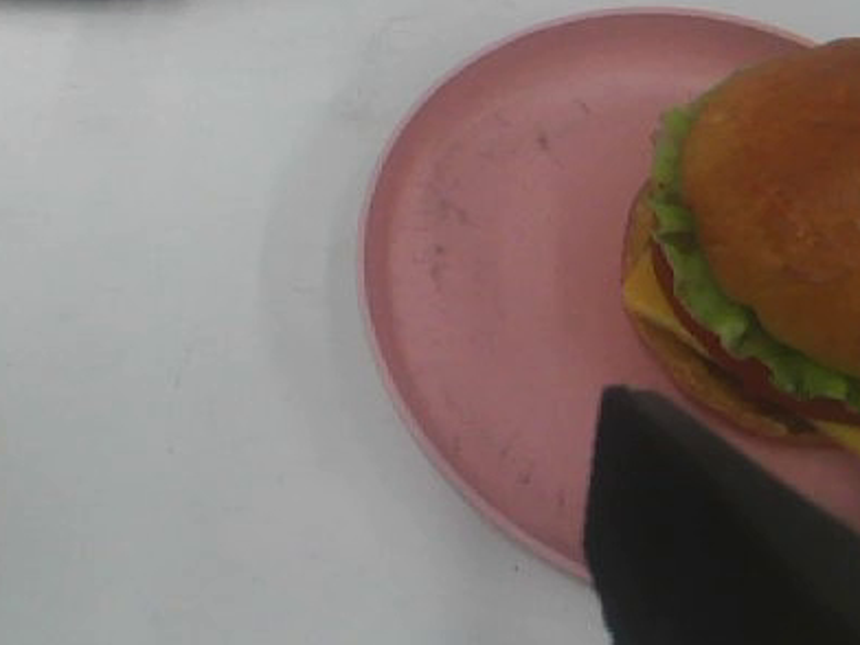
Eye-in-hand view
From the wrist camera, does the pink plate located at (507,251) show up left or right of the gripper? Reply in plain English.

The answer is right.

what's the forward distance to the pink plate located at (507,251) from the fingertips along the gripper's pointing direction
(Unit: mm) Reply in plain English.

Around 249 mm forward.

